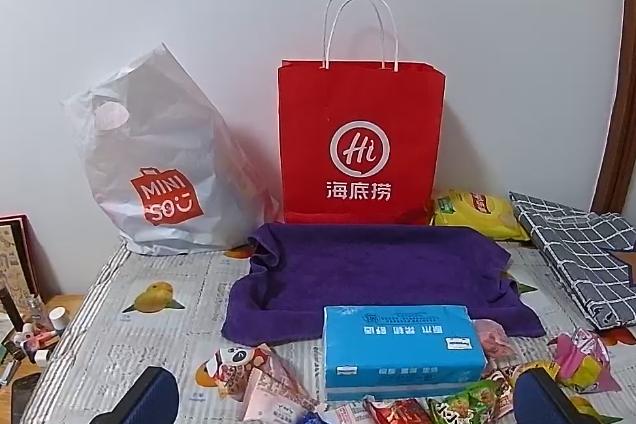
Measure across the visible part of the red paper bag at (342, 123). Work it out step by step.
True span ≈ 22.5 cm
Edges: (279, 123), (440, 124)
Apparent span = √((440 − 279)² + (124 − 123)²) = 161 px
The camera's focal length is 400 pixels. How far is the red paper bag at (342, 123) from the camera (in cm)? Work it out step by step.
Depth = focal length × true span / apparent span = 400 × 22.5 / 161 = 55.9 cm
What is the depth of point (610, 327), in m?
0.466
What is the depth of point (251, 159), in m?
0.668
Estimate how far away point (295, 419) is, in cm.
34.4
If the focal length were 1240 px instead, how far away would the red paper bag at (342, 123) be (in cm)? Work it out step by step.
Depth = focal length × true span / apparent span = 1240 × 22.5 / 161 = 173.3 cm
